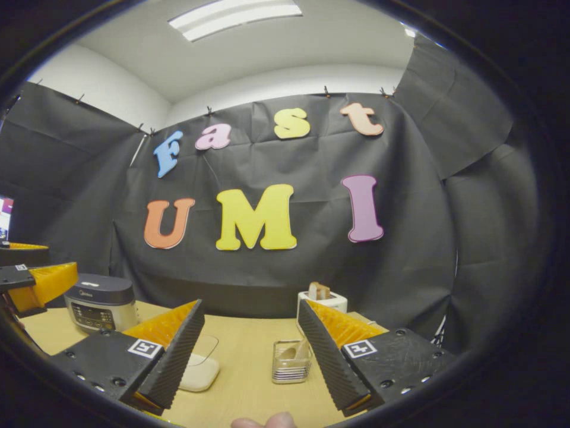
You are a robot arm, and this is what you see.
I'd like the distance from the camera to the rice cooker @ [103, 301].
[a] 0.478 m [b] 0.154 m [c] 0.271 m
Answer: c
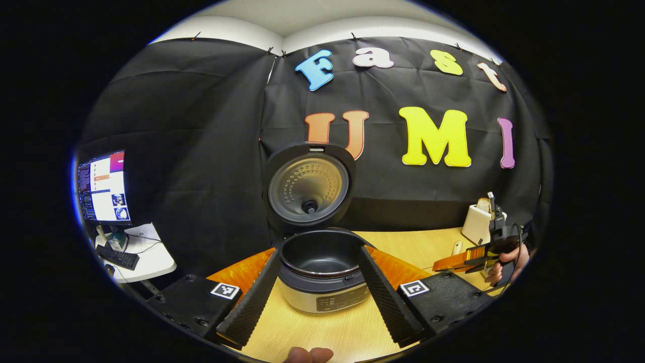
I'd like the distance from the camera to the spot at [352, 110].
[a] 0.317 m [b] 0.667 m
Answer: b
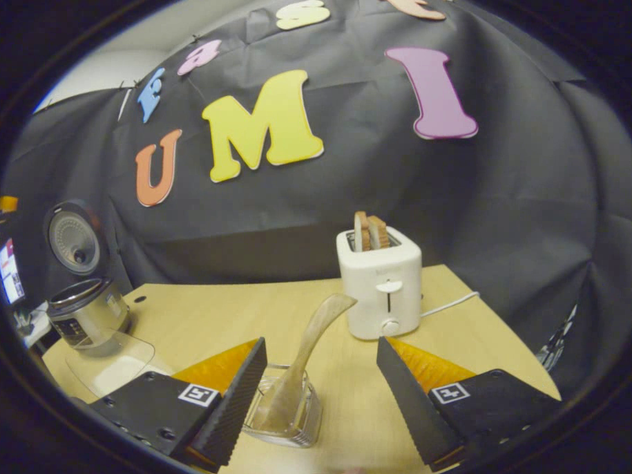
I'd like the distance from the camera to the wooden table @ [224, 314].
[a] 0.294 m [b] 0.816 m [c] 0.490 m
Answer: c
